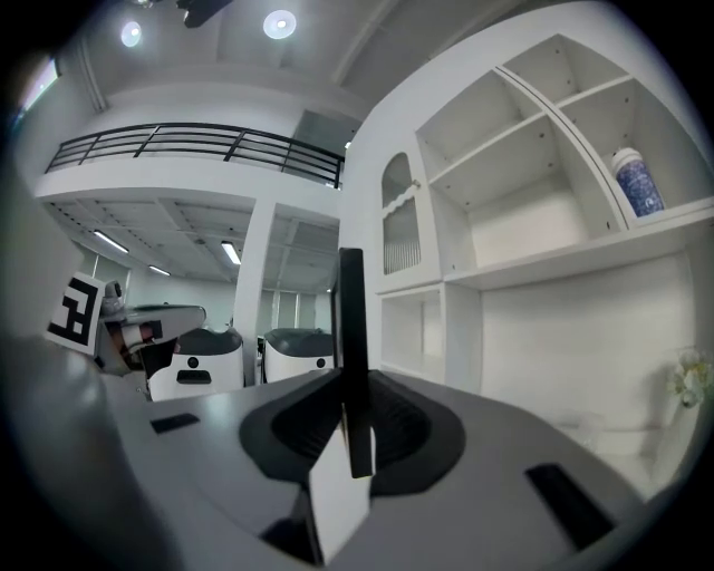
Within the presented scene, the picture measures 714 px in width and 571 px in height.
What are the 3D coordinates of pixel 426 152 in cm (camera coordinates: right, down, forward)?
(25.9, -50.7, 51.5)

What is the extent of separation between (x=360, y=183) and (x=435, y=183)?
1.347 m

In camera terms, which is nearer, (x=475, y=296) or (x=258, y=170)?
(x=475, y=296)

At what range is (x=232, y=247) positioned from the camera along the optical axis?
8.370 feet

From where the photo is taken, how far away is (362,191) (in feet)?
4.936

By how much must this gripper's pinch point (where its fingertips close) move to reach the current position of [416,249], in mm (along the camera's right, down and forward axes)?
(180, -161, 374)

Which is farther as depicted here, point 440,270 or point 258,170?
point 258,170

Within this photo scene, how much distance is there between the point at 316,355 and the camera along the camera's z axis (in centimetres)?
85.4

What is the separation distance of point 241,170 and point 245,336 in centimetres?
182.7

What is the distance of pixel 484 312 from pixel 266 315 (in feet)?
22.385

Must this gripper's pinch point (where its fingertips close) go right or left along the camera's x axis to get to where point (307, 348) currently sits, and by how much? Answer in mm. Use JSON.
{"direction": "left", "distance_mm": 270}

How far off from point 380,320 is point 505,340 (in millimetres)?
432

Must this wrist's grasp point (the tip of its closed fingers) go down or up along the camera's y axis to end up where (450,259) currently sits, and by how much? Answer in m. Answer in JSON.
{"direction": "up", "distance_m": 0.126}

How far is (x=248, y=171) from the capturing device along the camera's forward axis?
1515 millimetres

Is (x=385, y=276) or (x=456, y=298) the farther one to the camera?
(x=385, y=276)

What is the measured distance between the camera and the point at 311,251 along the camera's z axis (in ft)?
10.379

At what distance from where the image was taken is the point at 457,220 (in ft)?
1.661

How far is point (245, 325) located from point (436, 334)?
60.10 inches

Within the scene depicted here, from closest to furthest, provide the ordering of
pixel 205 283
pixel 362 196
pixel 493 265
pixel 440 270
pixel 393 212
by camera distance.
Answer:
pixel 493 265, pixel 440 270, pixel 393 212, pixel 362 196, pixel 205 283

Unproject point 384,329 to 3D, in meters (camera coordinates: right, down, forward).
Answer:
(0.096, 0.165, 0.611)

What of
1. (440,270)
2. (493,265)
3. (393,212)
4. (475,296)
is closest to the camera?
(493,265)

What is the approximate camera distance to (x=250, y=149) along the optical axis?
67.05 inches

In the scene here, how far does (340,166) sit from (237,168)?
1.567 metres

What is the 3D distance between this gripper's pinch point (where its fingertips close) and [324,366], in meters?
0.864

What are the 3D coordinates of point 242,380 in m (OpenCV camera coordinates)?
(-0.676, 0.558, 0.790)

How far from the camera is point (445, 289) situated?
0.395 m

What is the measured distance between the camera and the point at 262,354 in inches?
38.97
